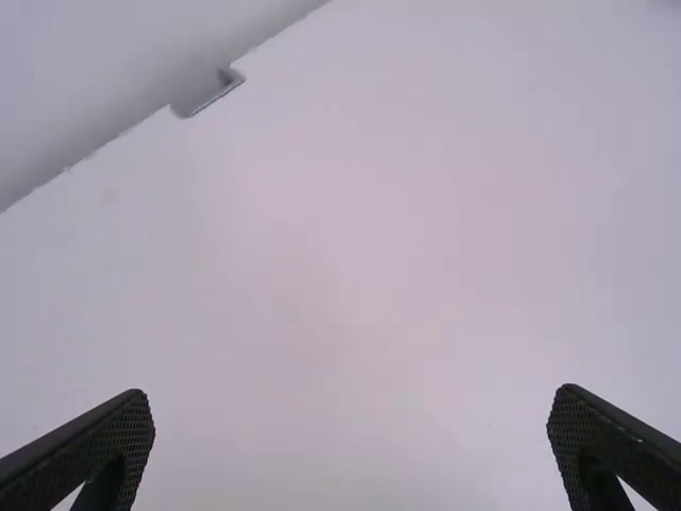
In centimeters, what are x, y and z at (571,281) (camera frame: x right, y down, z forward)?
(12.8, 1.3, 23.8)

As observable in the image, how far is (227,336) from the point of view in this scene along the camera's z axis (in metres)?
0.24

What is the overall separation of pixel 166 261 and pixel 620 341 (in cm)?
27.5

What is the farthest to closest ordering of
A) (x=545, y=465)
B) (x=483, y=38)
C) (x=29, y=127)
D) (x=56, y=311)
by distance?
(x=483, y=38), (x=29, y=127), (x=56, y=311), (x=545, y=465)

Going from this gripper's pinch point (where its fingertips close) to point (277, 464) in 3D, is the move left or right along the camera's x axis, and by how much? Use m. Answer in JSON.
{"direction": "left", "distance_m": 0.037}

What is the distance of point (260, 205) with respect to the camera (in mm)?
289

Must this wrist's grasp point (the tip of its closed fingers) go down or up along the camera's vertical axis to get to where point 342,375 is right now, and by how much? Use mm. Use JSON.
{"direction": "down", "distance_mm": 29}

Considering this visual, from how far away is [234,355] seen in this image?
0.24m

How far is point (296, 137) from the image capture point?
0.32 m

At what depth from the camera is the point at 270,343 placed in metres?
0.24

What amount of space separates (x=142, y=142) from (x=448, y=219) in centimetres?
25.1

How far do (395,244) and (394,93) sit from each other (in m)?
0.14

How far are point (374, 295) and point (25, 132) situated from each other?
0.30 m

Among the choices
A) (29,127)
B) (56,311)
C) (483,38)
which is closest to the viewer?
(56,311)

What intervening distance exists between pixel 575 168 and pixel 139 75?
1.142 ft

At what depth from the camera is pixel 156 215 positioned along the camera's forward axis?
295 mm

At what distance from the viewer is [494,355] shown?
223 mm

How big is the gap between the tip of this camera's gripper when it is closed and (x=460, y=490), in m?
0.14

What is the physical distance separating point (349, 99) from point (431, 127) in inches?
2.83

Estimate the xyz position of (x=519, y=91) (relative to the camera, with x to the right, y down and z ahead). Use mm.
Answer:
(130, -129, 316)

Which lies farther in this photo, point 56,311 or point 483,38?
point 483,38

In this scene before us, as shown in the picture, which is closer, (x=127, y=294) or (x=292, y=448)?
(x=292, y=448)

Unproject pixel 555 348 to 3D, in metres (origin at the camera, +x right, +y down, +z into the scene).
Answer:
(0.110, 0.048, 0.221)

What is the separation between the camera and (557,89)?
31.3 cm

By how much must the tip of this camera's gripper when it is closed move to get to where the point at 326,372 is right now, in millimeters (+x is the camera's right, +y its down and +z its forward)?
(-13, 27, 133)

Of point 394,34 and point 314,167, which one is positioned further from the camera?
point 394,34

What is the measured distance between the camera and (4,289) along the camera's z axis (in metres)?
0.28
